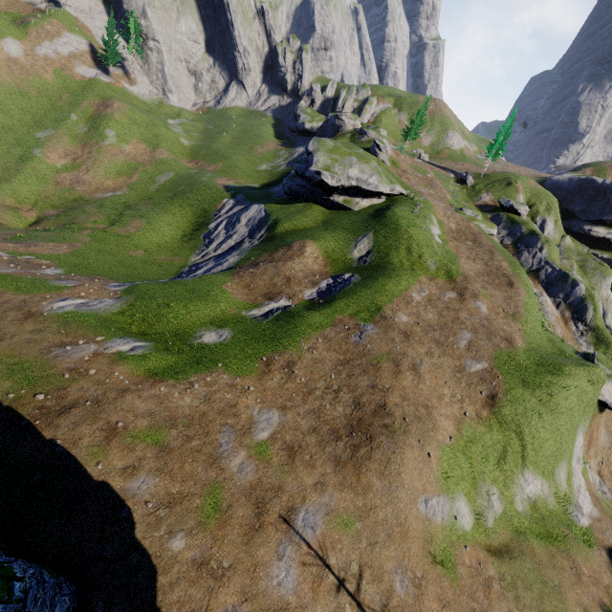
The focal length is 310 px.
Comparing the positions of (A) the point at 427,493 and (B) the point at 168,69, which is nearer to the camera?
(A) the point at 427,493

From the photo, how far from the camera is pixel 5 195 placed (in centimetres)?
4097

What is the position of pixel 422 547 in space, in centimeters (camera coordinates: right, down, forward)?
(536, 1115, 1412)

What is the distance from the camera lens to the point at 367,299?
2519cm

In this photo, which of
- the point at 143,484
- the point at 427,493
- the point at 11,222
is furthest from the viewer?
the point at 11,222

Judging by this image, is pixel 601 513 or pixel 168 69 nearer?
pixel 601 513

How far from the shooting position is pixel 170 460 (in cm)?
1352

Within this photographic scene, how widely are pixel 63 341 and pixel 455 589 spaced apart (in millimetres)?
23701

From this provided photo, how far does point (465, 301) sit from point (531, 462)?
1302 cm

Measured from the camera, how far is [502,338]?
78.7 ft

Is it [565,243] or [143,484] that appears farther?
[565,243]

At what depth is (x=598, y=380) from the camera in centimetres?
2289

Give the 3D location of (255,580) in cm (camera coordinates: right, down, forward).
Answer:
(-180, 983, 1095)

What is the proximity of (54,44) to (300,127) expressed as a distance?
4654cm

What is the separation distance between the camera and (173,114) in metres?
67.0

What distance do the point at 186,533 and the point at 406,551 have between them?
31.5 feet

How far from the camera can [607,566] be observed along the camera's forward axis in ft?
57.8

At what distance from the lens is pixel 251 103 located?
239 feet

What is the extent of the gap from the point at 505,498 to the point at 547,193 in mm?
54031

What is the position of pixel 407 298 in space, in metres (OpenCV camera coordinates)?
(8.63, -0.61, 25.94)

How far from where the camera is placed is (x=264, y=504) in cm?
1323

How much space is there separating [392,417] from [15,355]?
20.8 metres

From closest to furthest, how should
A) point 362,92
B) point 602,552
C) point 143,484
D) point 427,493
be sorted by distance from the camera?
point 143,484
point 427,493
point 602,552
point 362,92
